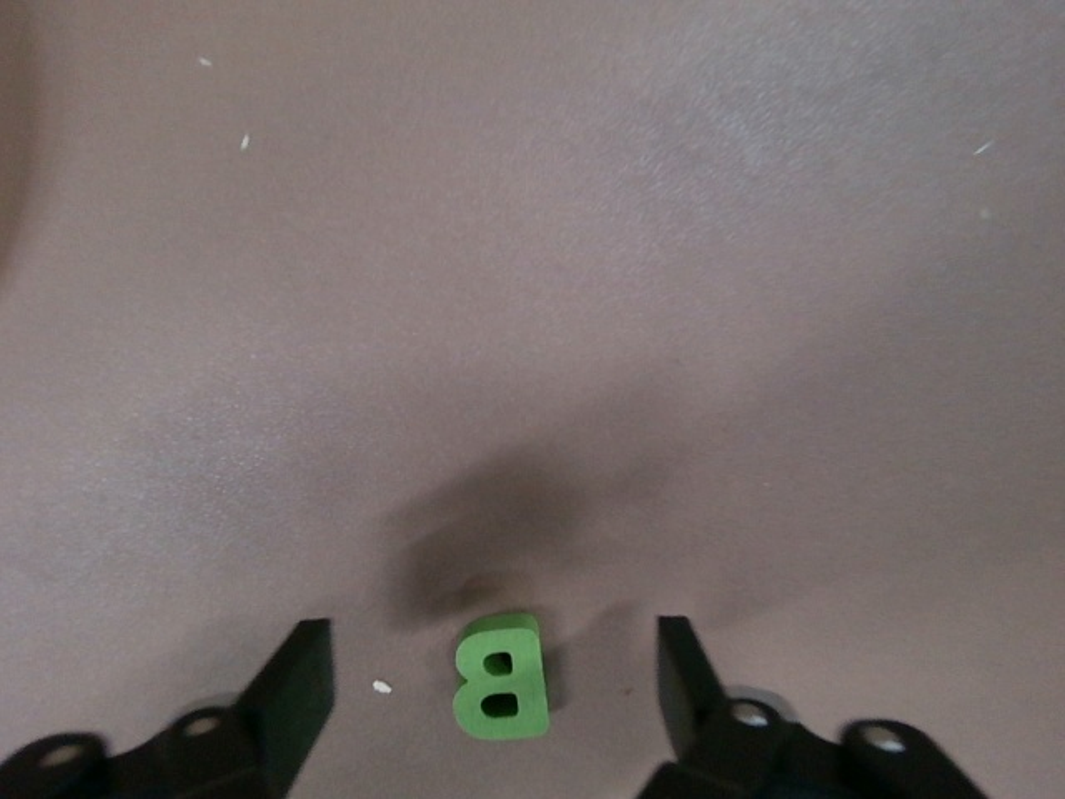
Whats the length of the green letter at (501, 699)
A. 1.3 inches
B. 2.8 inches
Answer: A. 1.3 inches
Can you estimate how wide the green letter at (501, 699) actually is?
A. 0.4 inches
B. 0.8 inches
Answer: B. 0.8 inches
